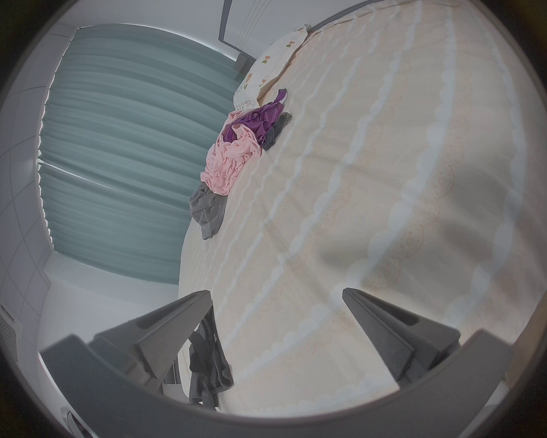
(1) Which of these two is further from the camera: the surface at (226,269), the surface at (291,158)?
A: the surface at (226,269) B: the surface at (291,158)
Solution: A
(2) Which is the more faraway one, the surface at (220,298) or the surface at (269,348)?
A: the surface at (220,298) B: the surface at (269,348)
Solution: A
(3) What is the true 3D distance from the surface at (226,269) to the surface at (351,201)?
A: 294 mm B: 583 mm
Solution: A
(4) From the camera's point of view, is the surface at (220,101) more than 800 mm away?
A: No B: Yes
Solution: B
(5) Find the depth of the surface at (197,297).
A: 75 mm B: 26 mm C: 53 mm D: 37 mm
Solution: A
